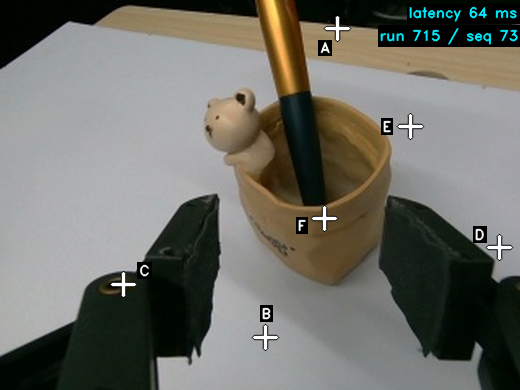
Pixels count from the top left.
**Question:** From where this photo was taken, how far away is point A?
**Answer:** 403 mm.

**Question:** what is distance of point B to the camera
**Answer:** 191 mm.

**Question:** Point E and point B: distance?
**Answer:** 179 mm.

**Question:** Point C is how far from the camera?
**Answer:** 68 mm.

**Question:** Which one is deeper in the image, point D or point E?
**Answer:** Point E.

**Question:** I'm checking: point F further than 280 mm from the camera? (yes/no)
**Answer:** No.

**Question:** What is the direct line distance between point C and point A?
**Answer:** 411 mm.

